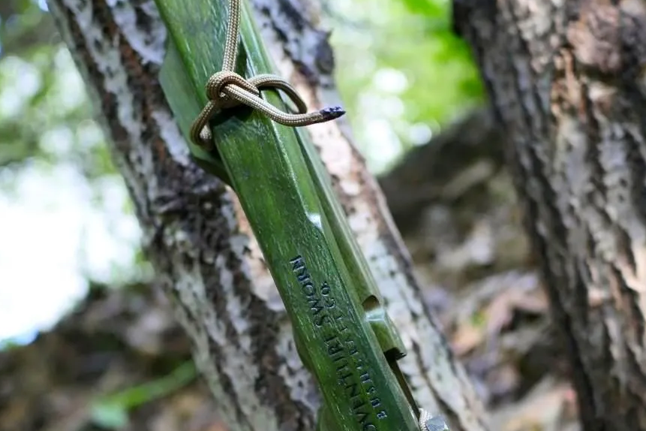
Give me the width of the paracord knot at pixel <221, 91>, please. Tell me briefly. About 0.5 in across.
